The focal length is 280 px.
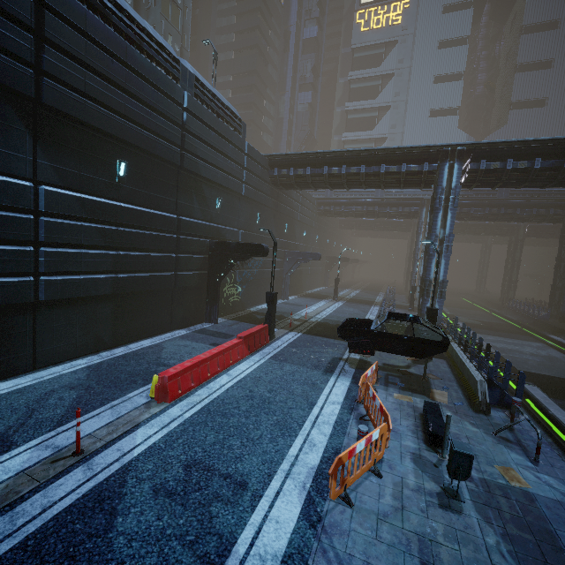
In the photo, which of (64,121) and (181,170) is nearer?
(64,121)

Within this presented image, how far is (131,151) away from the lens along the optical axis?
11508 millimetres

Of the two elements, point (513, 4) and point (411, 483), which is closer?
point (411, 483)

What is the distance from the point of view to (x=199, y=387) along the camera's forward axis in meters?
9.05

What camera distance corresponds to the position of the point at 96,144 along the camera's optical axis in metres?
10.2

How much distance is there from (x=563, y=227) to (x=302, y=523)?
39.5 m

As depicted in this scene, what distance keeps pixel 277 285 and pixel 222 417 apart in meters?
20.5

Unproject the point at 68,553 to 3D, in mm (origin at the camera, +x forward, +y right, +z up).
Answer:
(3967, -3006, -3812)

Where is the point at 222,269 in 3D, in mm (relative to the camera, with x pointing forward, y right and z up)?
(16547, -3490, 750)

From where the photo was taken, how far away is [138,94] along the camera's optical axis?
11.3 metres

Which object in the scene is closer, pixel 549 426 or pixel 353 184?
pixel 549 426

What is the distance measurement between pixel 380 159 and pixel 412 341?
1409cm

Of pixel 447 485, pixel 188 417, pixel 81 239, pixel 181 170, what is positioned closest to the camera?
pixel 447 485

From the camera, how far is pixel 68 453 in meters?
5.79

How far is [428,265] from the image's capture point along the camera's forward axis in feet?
61.7

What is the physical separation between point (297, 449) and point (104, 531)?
375 cm

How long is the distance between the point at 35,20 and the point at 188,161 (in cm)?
669

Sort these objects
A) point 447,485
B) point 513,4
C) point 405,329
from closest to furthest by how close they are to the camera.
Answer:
point 447,485 → point 405,329 → point 513,4

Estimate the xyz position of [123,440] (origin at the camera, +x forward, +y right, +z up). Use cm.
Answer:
(636, -358, -357)

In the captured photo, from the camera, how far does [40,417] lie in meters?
6.90

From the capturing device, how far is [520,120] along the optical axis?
48094 mm

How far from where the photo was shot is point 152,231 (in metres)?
12.8

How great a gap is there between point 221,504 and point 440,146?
21078 millimetres
